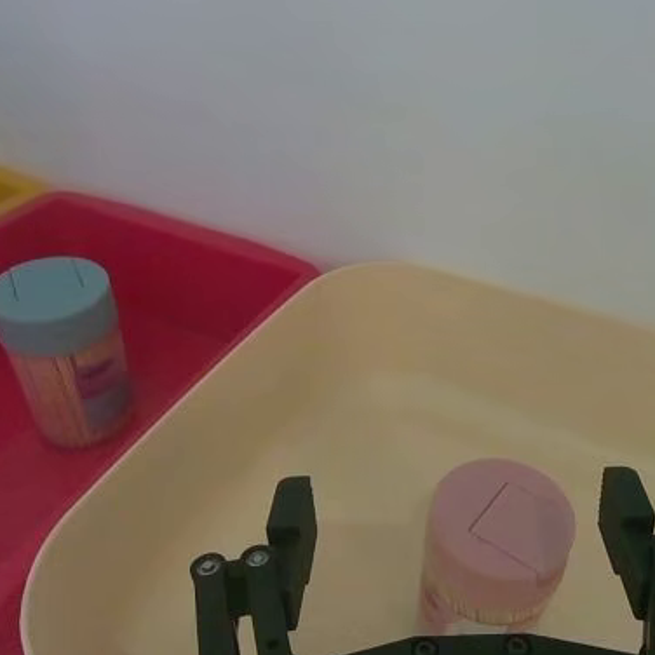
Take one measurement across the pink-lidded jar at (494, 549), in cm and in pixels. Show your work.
Actual span ≈ 4.5 cm
Edge pixels: (425, 542), (567, 557)
Apparent span = sqrt((567 - 425)^2 + (557 - 542)^2) = 143 px
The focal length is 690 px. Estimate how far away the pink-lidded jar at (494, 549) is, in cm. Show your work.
Distance from the camera = focal length * actual span / apparent span = 690 * 4.5 / 143 = 21.7 cm
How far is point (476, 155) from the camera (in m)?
0.31
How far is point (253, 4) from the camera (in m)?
0.31
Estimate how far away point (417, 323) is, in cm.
36.0
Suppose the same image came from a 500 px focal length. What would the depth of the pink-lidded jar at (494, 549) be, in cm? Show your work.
Distance from the camera = focal length * actual span / apparent span = 500 * 4.5 / 143 = 15.7 cm
